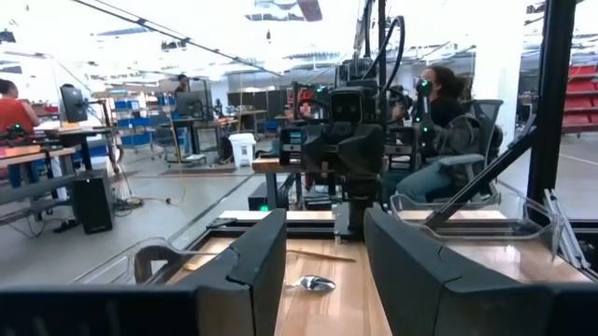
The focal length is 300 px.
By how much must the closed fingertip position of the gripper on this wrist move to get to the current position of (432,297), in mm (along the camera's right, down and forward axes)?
(17, 8, -47)

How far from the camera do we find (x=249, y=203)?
7.316 ft

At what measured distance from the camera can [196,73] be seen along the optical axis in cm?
535.0

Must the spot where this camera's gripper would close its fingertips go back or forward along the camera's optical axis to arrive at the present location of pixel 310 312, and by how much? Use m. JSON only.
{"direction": "forward", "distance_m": 0.347}

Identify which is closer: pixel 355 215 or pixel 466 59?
pixel 355 215

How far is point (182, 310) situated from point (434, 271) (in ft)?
0.165

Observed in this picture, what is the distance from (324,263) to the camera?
59.0 centimetres

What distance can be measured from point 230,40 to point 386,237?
5.600 m

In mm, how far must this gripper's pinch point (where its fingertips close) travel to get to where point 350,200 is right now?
580

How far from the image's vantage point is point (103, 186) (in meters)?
3.037

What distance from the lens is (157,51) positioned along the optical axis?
516.7 cm

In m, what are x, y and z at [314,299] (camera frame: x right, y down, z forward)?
(0.022, 0.208, 0.486)

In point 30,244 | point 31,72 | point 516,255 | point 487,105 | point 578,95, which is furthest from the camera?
point 578,95

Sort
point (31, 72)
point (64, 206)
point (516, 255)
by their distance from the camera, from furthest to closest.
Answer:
point (31, 72) > point (64, 206) > point (516, 255)

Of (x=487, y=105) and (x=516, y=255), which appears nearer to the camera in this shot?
(x=516, y=255)

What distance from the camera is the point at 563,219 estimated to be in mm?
520

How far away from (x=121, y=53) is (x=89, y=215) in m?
3.234

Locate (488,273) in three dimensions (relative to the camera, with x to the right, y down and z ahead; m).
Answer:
(0.038, 0.021, 0.061)

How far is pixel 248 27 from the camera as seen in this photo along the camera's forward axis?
5.044m

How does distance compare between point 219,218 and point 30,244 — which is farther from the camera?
point 30,244

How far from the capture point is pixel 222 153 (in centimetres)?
560.3

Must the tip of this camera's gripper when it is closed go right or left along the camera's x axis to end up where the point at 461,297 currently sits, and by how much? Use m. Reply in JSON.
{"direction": "right", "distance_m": 0.019}

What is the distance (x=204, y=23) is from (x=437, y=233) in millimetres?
5319

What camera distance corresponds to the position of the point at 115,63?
5.007 metres

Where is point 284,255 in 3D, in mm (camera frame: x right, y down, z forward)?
(-5, 26, 94)

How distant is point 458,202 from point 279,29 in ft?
16.633

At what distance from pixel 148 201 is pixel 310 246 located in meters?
3.856
